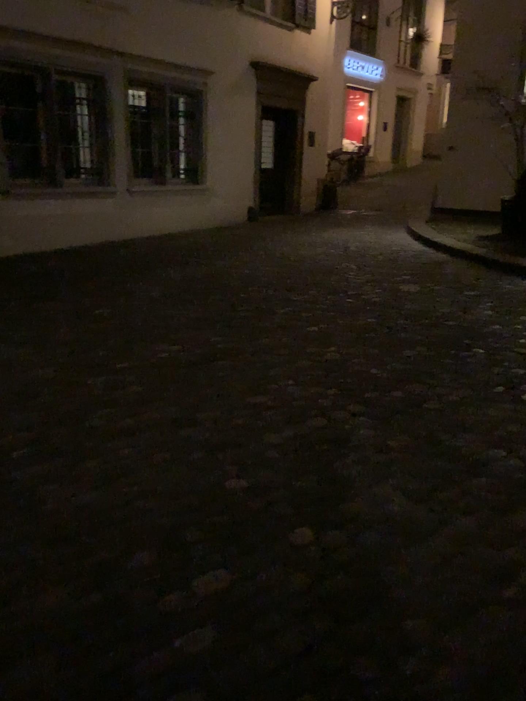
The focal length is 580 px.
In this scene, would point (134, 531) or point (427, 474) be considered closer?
point (134, 531)

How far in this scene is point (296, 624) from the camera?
66.2 inches

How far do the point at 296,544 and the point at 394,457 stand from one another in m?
0.76

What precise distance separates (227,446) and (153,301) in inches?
101

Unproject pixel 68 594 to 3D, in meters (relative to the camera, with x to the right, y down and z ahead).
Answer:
(-0.60, 0.77, 1.79)

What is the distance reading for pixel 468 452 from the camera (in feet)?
8.64

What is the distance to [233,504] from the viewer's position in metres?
2.24

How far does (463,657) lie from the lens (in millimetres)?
1587

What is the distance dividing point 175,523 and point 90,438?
79 cm

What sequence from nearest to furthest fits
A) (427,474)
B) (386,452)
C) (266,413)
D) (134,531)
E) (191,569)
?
(191,569), (134,531), (427,474), (386,452), (266,413)

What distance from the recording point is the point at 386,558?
1.95 meters

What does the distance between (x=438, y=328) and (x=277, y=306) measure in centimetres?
133

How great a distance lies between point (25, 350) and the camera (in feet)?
12.5

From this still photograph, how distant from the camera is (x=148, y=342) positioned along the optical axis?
3.98 meters

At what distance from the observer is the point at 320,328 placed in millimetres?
4336

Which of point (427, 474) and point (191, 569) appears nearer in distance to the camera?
point (191, 569)

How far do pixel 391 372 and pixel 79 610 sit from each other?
231 centimetres

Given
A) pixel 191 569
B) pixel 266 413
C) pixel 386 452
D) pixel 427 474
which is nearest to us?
pixel 191 569

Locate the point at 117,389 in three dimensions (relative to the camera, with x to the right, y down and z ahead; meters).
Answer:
(-0.80, 0.26, 3.24)

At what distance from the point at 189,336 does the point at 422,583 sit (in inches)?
103

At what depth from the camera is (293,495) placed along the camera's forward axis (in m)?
2.30

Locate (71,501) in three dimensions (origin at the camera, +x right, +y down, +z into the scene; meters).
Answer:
(-0.74, 0.61, 2.25)

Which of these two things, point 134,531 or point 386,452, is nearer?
point 134,531
